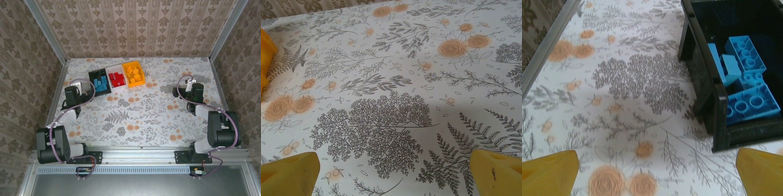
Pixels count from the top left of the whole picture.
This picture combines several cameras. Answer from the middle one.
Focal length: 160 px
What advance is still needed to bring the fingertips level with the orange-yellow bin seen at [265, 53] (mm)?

Roughly 232 mm ahead of the tips.

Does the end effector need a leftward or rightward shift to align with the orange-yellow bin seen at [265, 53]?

Looks like left.

